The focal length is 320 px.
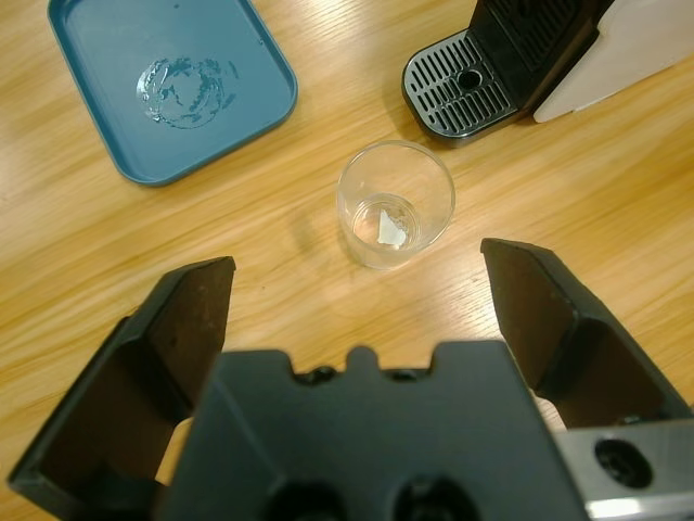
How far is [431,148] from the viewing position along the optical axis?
283mm

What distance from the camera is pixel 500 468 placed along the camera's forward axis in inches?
1.60

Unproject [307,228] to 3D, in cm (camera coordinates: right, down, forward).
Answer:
(-4.0, -4.5, 27.5)

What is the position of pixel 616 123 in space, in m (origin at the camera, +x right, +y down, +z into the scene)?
(0.237, -0.143, 0.286)

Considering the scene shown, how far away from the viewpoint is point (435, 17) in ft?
0.971

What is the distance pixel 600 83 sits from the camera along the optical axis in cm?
24.8

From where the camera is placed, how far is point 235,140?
0.272 meters

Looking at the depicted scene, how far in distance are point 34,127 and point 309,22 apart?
0.268 metres

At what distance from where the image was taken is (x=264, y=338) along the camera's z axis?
26.5 centimetres

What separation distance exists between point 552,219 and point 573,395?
0.241m

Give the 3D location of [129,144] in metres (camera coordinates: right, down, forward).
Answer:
(-0.196, -0.119, 0.280)

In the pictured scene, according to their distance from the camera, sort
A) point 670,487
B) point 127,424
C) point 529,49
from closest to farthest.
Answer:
point 670,487
point 127,424
point 529,49

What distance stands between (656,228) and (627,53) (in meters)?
0.147

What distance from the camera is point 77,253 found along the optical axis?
27.0cm

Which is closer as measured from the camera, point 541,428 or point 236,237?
point 541,428

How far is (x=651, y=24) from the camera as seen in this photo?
186mm

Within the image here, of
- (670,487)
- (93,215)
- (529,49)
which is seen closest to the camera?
(670,487)

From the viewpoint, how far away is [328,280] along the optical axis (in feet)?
0.887

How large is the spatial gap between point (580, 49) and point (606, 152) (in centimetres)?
12.0

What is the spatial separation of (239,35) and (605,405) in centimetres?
37.0

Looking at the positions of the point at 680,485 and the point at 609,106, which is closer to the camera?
the point at 680,485

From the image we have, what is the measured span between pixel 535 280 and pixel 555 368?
0.023 meters

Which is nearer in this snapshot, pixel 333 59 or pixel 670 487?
pixel 670 487
